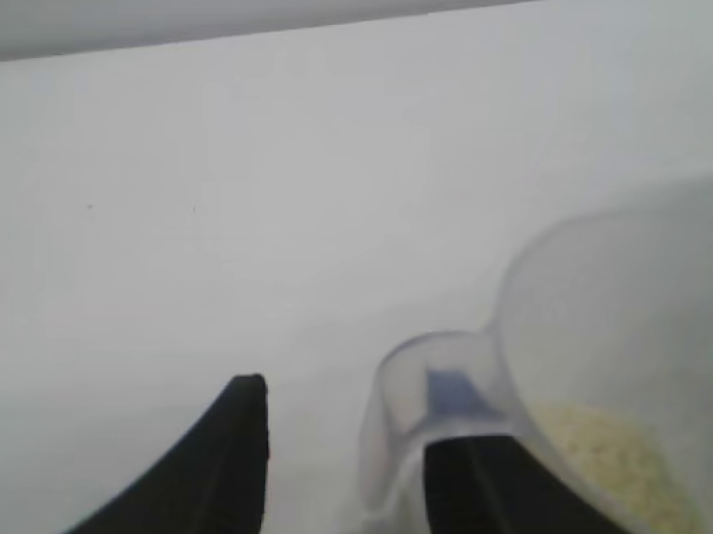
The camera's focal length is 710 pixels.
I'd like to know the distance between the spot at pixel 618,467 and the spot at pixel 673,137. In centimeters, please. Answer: Looks like 16.9 centimeters.
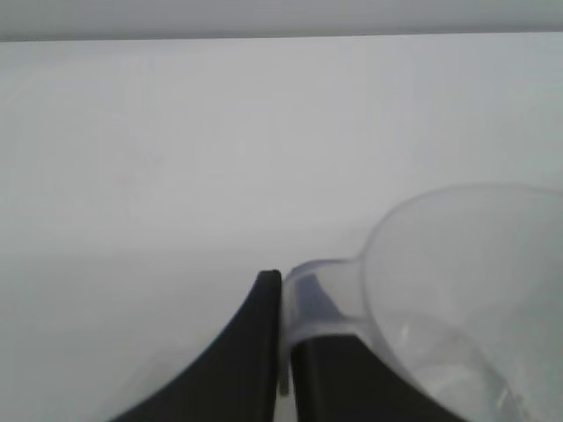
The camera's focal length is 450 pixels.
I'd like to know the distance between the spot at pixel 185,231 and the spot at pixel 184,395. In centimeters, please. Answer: Looks like 14.4 centimeters.
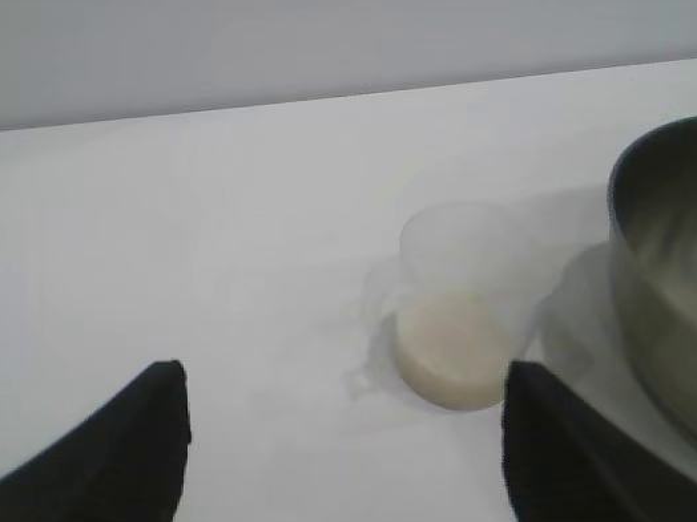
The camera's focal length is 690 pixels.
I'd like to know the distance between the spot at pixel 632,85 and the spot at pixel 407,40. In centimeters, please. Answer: Looks like 19.2 centimeters.
